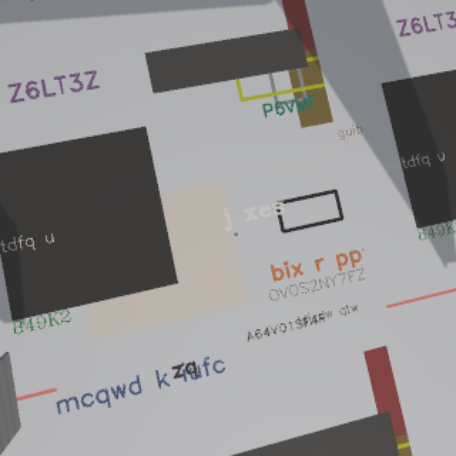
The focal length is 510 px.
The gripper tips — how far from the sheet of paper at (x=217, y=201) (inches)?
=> 2.0
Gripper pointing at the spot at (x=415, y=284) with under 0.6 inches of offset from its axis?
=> Nope.
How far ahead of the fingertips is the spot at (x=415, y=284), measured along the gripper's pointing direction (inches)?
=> 1.4
